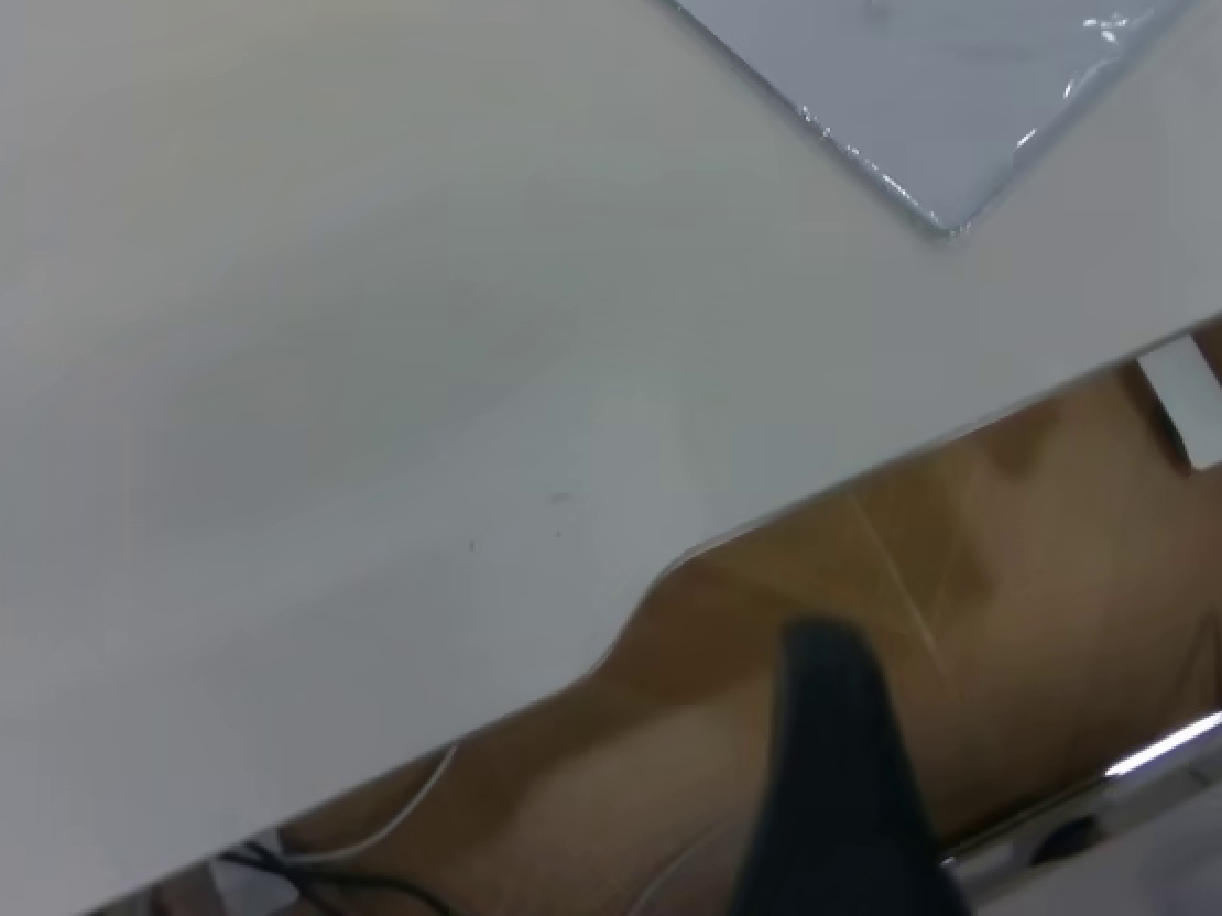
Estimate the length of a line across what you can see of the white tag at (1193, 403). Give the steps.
Actual span ≈ 6.1 cm
Opposite edges: (1171, 415), (1221, 389)
Span in the image = √((1221 − 1171)² + (415 − 389)²) = 56 px
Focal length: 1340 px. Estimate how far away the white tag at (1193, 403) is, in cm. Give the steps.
Depth = focal length × actual span / span in the image = 1340 × 6.1 / 56 = 146.0 cm
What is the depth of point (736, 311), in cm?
49.7
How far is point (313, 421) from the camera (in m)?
0.478
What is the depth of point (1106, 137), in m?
0.526
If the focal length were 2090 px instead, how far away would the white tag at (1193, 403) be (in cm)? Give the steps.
Depth = focal length × actual span / span in the image = 2090 × 6.1 / 56 = 227.7 cm
